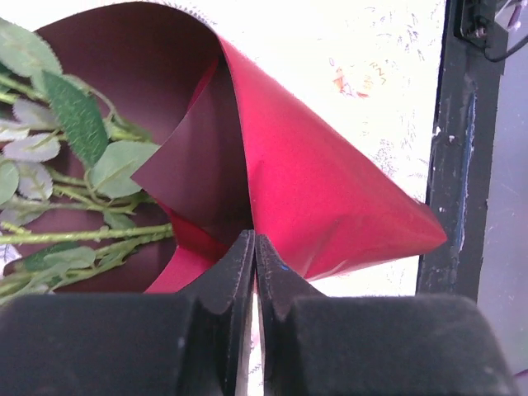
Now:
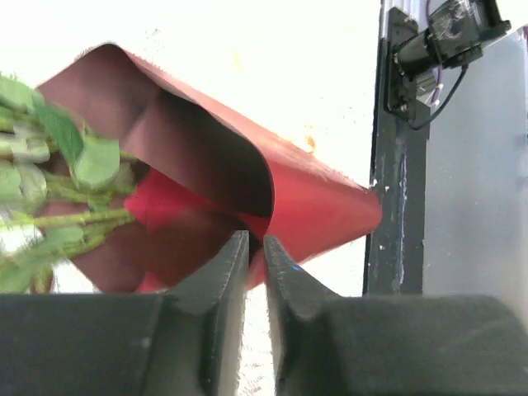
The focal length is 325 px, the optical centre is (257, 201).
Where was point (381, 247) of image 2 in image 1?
[441, 208]
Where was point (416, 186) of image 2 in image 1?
[484, 135]
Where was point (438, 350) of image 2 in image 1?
on the gripper
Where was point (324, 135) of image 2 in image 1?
[383, 71]
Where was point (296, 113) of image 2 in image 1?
[350, 40]
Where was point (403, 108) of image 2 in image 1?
[478, 33]
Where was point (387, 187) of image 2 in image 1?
[451, 137]
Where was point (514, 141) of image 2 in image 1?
out of view
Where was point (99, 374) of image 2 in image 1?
on the gripper
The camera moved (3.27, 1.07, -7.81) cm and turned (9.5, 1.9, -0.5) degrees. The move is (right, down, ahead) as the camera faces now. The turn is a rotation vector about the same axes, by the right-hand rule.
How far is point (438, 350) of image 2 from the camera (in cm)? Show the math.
In image 1: it moves with the camera, so can't triangulate
Depth by eye ≈ 3.1 cm
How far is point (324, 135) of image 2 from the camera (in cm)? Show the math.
In image 1: (383, 71)
Lens distortion: small
With the camera's turn undone = (383, 71) rotated by (-9.5, -1.9, 0.5) degrees = (366, 132)
Disparity in x = 366 - 324 = 42 px
Pixels from centre = 366 - 257 = 109 px
Depth = (focal length × move right - pixels from centre × move ahead) / disparity = (325 × 3.27 - 109 × (-7.81)) / 42 = (1062.75 - (-851.29)) / 42 = 1914.04 / 42 = 45.6 cm
